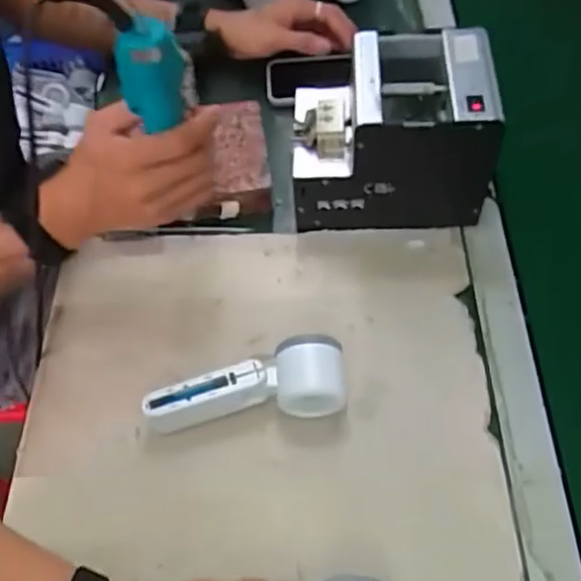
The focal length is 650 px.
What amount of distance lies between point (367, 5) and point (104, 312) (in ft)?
1.74

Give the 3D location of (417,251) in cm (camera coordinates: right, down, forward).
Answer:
(12.4, -3.8, 63.5)

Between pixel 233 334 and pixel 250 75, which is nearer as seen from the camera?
pixel 233 334

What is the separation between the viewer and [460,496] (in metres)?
0.50

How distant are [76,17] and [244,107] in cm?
23.5

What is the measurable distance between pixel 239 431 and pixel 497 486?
0.21m

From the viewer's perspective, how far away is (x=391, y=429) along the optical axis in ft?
1.79

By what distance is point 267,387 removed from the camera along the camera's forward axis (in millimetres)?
532

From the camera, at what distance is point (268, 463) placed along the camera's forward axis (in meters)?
0.54

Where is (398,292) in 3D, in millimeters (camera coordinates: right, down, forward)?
(102, 2, 615)

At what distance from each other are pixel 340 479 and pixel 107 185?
0.986 ft

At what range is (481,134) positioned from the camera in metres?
0.53

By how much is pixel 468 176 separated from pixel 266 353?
0.24 meters

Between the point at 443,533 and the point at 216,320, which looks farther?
the point at 216,320

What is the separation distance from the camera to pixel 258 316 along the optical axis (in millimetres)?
609

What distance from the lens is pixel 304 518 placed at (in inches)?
20.15

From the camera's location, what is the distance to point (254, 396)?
54.5cm

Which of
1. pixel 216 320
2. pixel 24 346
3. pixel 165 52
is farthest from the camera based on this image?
pixel 24 346

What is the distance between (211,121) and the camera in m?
0.50

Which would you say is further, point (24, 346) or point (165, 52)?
point (24, 346)

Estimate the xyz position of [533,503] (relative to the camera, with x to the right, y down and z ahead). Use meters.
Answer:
(0.189, 0.165, 0.508)

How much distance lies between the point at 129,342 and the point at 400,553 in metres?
0.29

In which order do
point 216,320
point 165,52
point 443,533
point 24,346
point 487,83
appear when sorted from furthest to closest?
point 24,346 → point 216,320 → point 487,83 → point 443,533 → point 165,52
